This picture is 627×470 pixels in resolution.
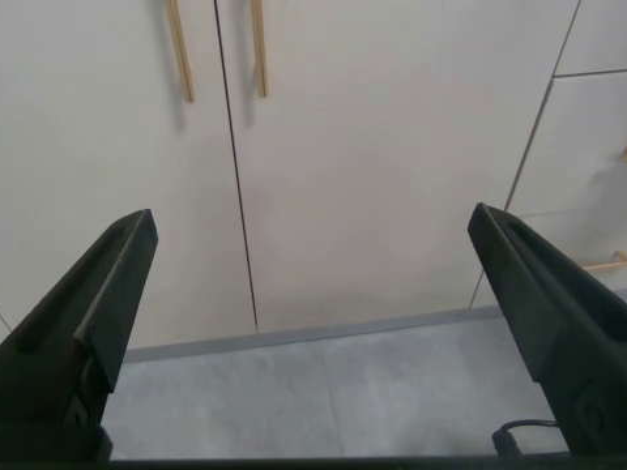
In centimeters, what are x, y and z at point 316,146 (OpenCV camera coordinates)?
(0.1, -11.1, 54.4)

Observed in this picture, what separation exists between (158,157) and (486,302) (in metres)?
0.64

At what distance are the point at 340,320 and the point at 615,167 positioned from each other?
48.8cm

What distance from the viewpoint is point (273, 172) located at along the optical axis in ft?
1.82

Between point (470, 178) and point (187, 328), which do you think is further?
point (187, 328)

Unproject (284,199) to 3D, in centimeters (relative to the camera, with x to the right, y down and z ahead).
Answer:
(-4.3, -4.9, 58.5)

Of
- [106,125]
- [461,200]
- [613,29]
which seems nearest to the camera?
[106,125]

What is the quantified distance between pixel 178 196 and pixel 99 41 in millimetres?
198

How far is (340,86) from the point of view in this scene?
19.70 inches

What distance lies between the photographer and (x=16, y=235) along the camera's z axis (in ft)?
1.72

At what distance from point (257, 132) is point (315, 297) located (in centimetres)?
31.9

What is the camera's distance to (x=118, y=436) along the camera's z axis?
2.389 feet

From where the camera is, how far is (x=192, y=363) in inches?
32.85

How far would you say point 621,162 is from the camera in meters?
0.67

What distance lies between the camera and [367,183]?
59.8 centimetres

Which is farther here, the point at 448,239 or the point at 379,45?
the point at 448,239

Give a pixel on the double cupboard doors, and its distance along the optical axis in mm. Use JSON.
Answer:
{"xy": [220, 157], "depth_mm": 523}

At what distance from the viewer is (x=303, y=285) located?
2.315ft
